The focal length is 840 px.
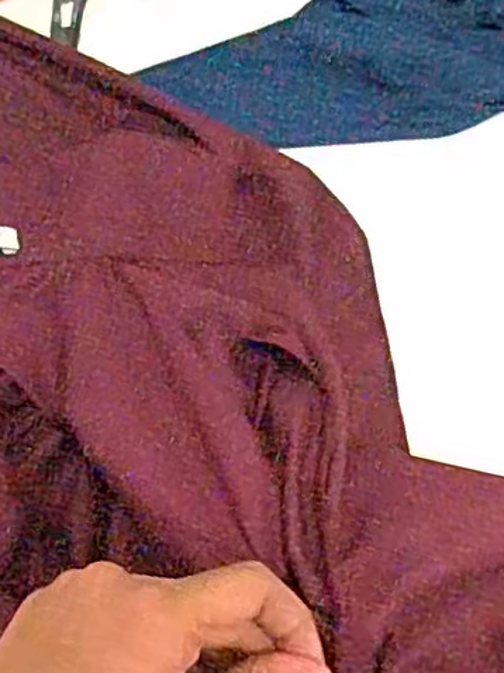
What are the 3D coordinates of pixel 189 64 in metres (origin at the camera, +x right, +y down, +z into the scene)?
(-0.048, -0.207, 0.638)

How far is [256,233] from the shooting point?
1.782ft

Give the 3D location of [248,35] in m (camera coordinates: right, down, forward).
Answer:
(-0.003, -0.242, 0.678)

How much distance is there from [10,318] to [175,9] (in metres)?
0.352

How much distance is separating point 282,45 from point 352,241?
0.662 feet

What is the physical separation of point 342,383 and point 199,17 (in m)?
0.383

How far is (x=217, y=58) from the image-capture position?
649 millimetres

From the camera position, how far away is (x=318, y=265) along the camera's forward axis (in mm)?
536

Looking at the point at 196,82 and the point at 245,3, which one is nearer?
the point at 196,82

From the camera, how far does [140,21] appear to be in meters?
0.655

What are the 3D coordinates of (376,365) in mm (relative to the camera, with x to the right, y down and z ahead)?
(73, 17, 498)

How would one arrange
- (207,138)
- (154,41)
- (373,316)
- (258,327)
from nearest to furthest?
1. (258,327)
2. (373,316)
3. (207,138)
4. (154,41)

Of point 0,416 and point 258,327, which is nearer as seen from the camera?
point 0,416

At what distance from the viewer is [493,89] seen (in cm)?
66.2

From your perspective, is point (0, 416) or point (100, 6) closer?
point (0, 416)

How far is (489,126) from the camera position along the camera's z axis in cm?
64.9

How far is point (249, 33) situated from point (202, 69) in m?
0.072

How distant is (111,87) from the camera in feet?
1.935

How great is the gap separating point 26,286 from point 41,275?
12 mm

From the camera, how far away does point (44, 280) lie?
17.75 inches

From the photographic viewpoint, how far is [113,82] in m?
0.594

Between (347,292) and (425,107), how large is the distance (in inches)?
8.06

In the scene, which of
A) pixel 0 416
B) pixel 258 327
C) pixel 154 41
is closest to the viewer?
pixel 0 416
